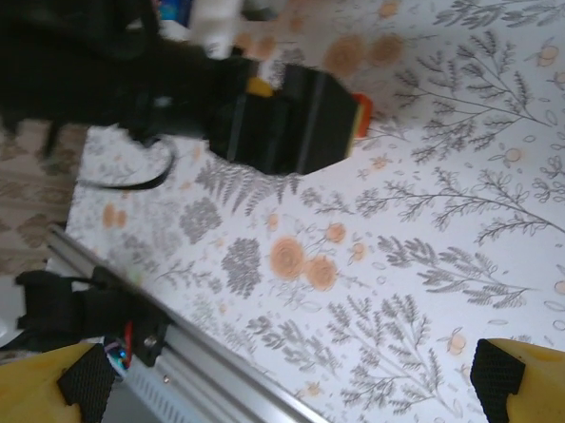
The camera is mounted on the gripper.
Prompt: The spot at <17, 146> or the spot at <494, 50>, farther from camera?
Response: the spot at <17, 146>

Prompt: How far do you reckon the spot at <380, 420> is from the spot at <135, 410>? Report lengths in millimetres. No need to be exact.
Response: 349 millimetres

Prompt: i need the depth for the spot at <135, 410>
Report lengths in millimetres. No need to be exact.
Response: 480 millimetres

Prompt: Work out which of the spot at <380, 420> and the spot at <5, 294> is closer to the camera.
Response: the spot at <380, 420>

